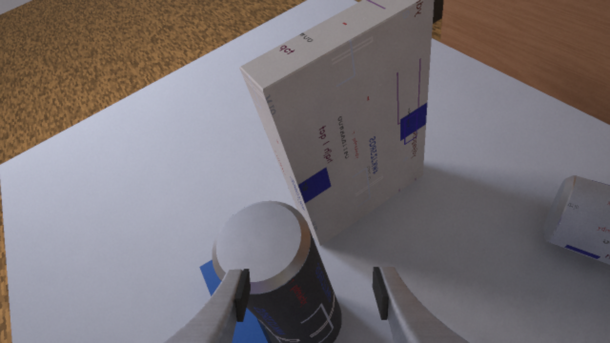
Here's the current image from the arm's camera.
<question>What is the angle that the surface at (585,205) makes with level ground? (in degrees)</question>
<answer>About 21 degrees</answer>
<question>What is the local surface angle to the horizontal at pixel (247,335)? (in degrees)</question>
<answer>About 0 degrees</answer>
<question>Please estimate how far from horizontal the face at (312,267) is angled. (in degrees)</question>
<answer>About 90 degrees</answer>
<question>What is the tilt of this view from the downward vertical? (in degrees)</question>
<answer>About 40 degrees</answer>
